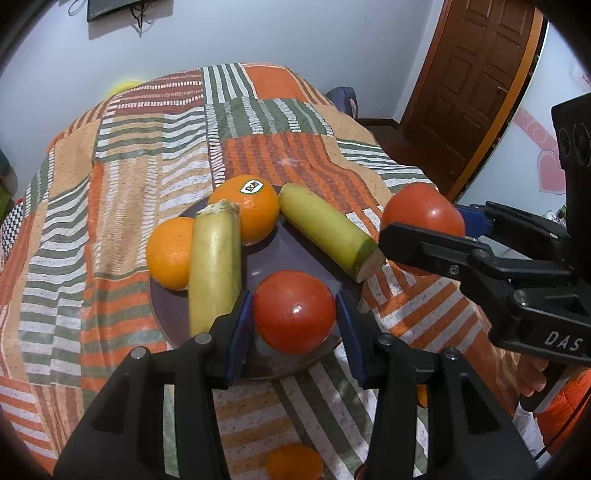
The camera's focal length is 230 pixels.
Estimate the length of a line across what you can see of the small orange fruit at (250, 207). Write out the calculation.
True size ≈ 6.0 cm
Endpoints: (227, 180), (271, 231)
Size in the image = √((271 − 227)² + (231 − 180)²) = 67 px
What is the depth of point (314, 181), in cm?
27.3
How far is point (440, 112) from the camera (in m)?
1.37
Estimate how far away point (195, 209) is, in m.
0.21
